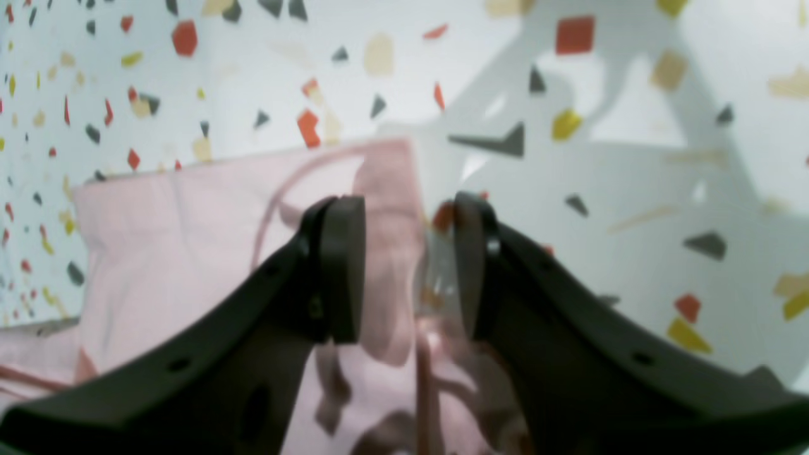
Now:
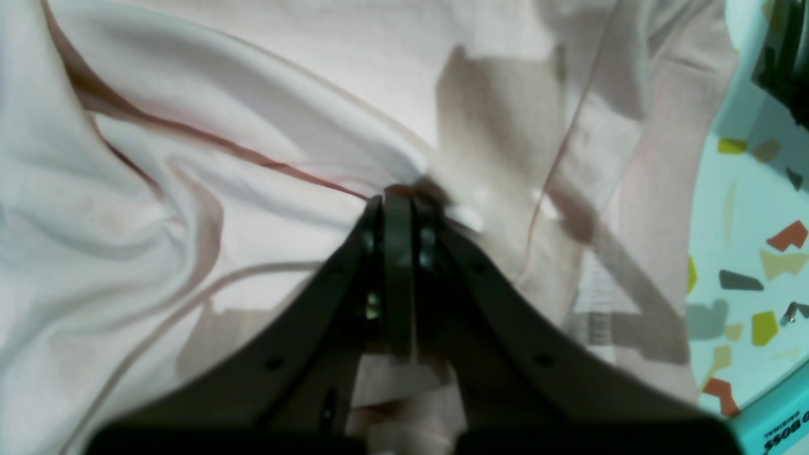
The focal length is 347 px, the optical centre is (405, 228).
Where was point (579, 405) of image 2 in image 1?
on the gripper
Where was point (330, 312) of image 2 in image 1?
on the gripper
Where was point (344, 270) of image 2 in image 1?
on the gripper
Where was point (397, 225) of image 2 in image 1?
moved
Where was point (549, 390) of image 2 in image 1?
on the gripper
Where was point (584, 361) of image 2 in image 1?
on the gripper
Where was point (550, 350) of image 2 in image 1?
on the gripper
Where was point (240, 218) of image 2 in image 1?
out of view
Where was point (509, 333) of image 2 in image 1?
on the gripper
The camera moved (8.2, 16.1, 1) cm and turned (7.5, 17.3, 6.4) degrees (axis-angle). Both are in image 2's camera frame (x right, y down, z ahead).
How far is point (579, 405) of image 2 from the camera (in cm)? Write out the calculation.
Same point in image 1: it moves with the camera, so can't triangulate
Depth by eye ≈ 4.8 cm
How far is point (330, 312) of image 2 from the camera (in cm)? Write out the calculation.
Same point in image 1: it moves with the camera, so can't triangulate
Depth by eye ≈ 6.9 cm
